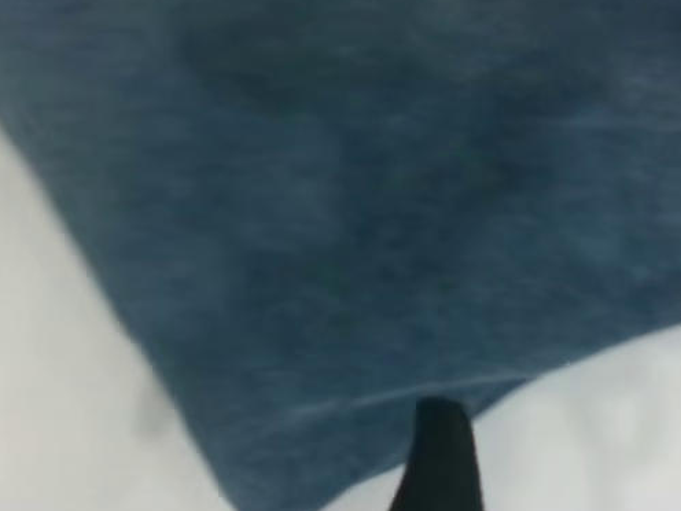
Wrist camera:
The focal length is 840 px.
what is distance of the surface at (569, 452) to the camera
(Unit: cm)

23.5

I want to know how far the surface at (43, 458) is from the camera. (Unit: cm)

21.9

From this vantage point, how far off is the surface at (650, 364) (cm)?

23.7

the surface at (74, 507) further than 52 centimetres from cam
Answer yes or no.

No

I'd like the distance from the camera to the surface at (650, 423). (Unit: cm)

23.7

camera to the surface at (62, 399) distance pls
(Unit: cm)

21.8

